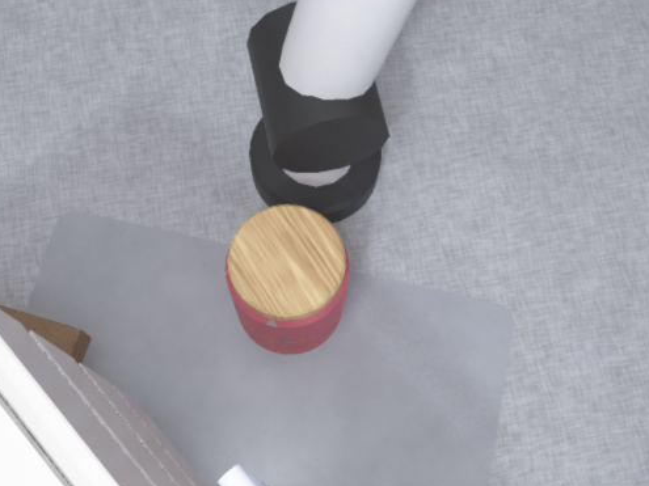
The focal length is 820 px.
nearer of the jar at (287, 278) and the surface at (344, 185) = the jar at (287, 278)
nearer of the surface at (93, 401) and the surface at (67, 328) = the surface at (93, 401)
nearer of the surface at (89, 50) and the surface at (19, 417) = the surface at (19, 417)
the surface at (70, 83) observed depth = 72.1 centimetres
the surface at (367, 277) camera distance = 67.0 centimetres
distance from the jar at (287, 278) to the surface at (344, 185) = 14.3 centimetres
